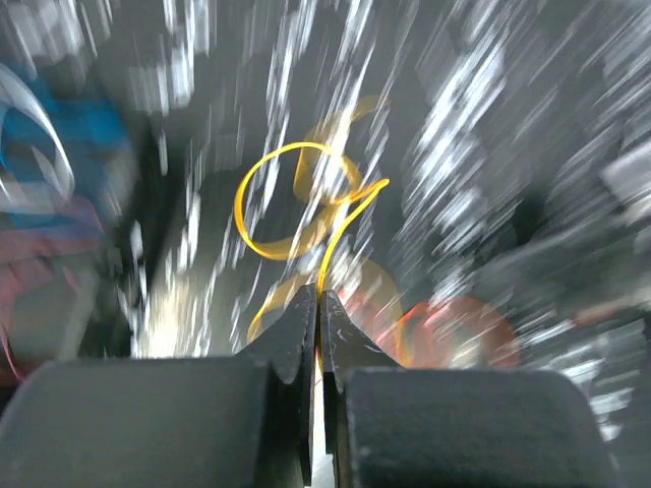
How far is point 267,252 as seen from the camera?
37.5 cm

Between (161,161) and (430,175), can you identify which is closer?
(161,161)

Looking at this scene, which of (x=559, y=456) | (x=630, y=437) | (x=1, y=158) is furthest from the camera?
(x=630, y=437)

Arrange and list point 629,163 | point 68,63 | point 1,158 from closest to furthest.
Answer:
point 1,158 < point 68,63 < point 629,163

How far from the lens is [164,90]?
377 mm

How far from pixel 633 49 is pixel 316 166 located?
16.67 inches

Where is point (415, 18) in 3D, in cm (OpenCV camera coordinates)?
(9.7, -25.2, 43.3)

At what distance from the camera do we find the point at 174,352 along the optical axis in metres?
0.351

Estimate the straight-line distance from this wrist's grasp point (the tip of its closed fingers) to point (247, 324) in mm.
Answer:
232

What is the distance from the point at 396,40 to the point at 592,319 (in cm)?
33.5

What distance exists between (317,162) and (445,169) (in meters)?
0.135

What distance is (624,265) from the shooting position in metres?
0.315

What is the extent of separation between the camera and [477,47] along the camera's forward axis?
17.37 inches

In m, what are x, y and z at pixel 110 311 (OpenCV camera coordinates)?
(-0.186, 0.055, 0.337)

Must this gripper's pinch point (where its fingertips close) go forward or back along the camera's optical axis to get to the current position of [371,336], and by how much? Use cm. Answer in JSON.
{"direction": "forward", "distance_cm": 23.3}

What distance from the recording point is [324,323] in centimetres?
10.9

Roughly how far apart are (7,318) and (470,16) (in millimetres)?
541

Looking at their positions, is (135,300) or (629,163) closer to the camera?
(135,300)

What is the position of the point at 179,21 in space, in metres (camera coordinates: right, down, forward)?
(-0.146, -0.223, 0.387)

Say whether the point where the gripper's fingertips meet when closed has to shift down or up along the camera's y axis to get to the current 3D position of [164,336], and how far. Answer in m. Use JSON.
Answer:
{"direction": "down", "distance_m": 0.059}

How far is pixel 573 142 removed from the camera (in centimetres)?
44.7

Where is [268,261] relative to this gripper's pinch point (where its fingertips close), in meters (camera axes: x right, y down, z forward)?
(-0.054, -0.006, 0.225)

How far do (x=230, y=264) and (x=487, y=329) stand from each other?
0.265 meters

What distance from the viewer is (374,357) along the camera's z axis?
0.087 meters

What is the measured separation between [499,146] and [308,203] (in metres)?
0.222

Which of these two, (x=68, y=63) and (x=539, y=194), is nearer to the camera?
(x=68, y=63)

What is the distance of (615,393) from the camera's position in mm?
418
